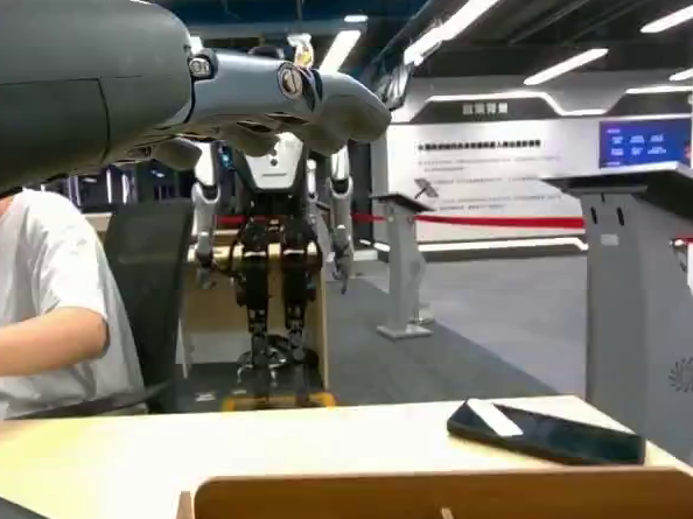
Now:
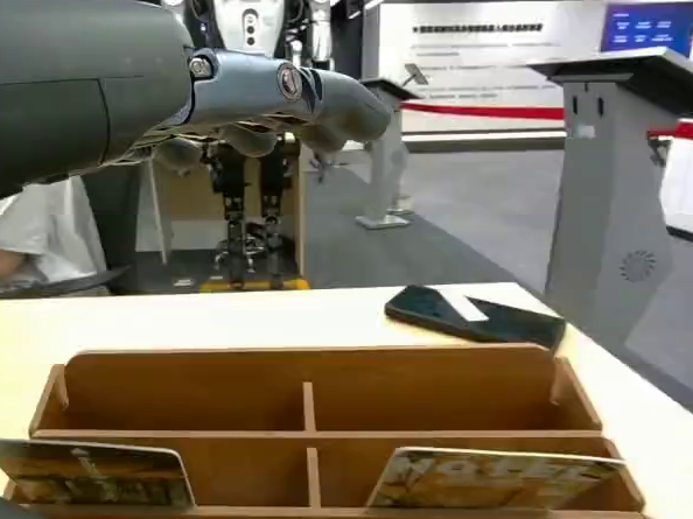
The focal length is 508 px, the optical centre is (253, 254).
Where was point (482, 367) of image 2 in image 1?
[622, 493]
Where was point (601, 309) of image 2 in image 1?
[655, 422]
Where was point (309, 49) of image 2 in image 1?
[328, 169]
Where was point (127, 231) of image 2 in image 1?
[169, 344]
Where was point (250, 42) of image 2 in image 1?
[272, 164]
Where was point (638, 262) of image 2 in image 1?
[687, 371]
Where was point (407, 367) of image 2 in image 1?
[545, 493]
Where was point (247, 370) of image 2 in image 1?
[382, 497]
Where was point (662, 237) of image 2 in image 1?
out of view
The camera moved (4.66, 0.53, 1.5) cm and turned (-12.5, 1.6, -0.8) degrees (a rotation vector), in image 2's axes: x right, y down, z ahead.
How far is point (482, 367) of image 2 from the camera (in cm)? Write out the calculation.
Same point in image 1: (622, 493)
Lens distortion: small
Corrected for the turn = (622, 493) rotated by (12.5, -1.6, 0.8) degrees = (573, 370)
Parallax in x = 573 - 482 = 91 px
Pixels from centre = 573 - 253 = 320 px
Depth = (focal length * move right - pixels from centre * move ahead) / parallax = (508 * 4.66 - 320 * 1.5) / 91 = (2367.28 - 480) / 91 = 1887.28 / 91 = 20.7 cm
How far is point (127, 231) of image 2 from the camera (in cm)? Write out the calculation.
Same point in image 1: (169, 344)
Lens distortion: small
Corrected for the turn = (169, 344) rotated by (12.5, -1.6, 0.8) degrees = (155, 231)
Parallax in x = 155 - 127 = 28 px
Pixels from centre = 155 - 253 = -98 px
Depth = (focal length * move right - pixels from centre * move ahead) / parallax = (508 * 4.66 - (-98) * 1.5) / 28 = (2367.28 - (-147)) / 28 = 2514.28 / 28 = 89.8 cm
